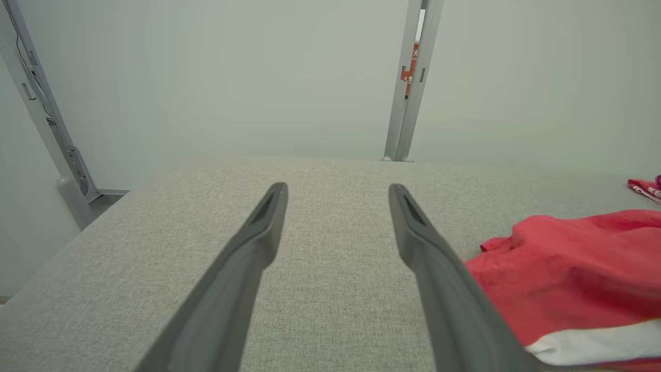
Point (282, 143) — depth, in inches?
29.9
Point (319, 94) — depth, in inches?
27.1
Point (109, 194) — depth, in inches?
33.3
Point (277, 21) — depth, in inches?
23.7
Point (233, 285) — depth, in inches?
2.5
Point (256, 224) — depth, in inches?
3.3
